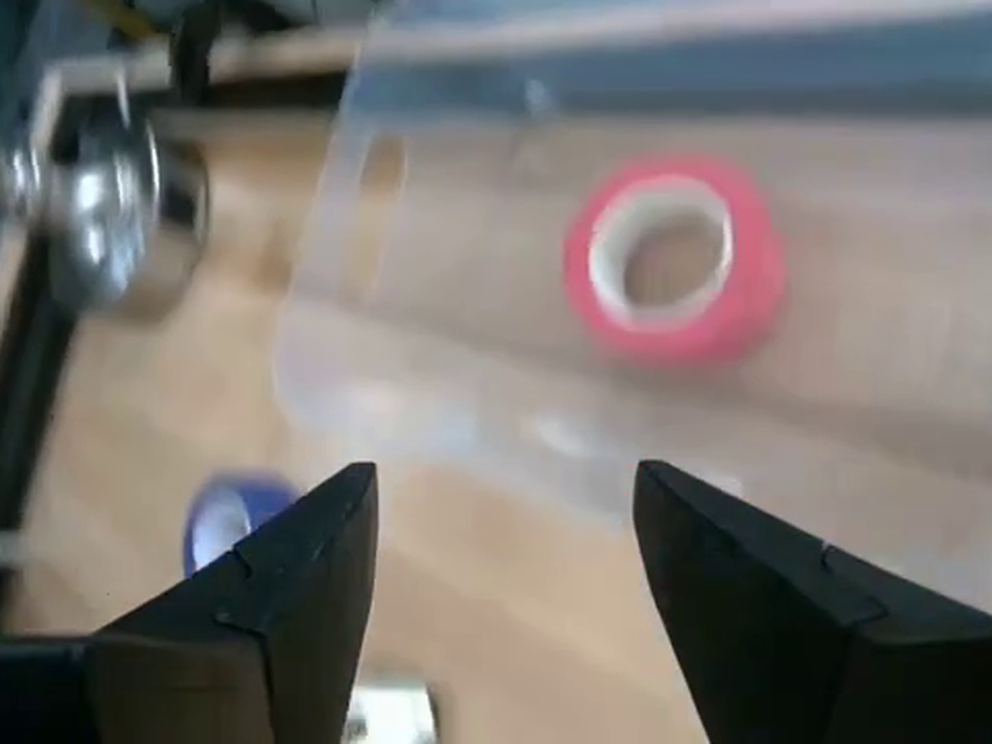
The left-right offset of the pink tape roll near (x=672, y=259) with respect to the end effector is 57 mm right.
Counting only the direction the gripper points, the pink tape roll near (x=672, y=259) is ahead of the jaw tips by 110 mm.
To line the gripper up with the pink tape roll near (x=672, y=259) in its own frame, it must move 16 mm up.
